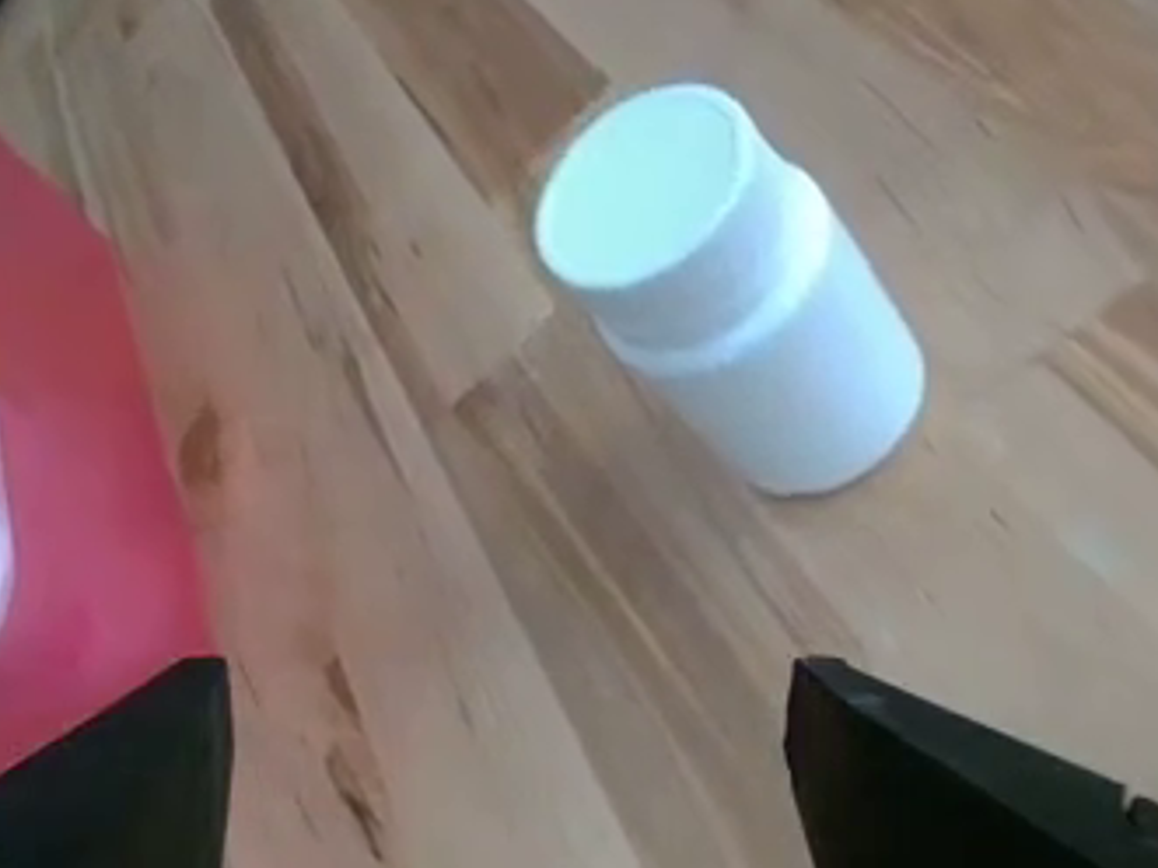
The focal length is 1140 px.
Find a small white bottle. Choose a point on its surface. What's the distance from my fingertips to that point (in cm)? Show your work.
Where the fingertips would meet: at (531, 701), depth ≈ 10.9 cm
Small white bottle: at (704, 257), depth ≈ 15.7 cm
Forward = object depth − fingertip depth = 15.7 − 10.9 = 4.8 cm
Right of the fingertips ≈ 2.9 cm
Down from the fingertips ≈ -5.3 cm
Total distance = √(forward² + right² + down²) = √(4.8² + 2.9² + (-5.3)²) = 7.7 cm
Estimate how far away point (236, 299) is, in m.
0.359
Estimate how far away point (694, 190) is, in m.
0.160
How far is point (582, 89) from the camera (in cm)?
29.5
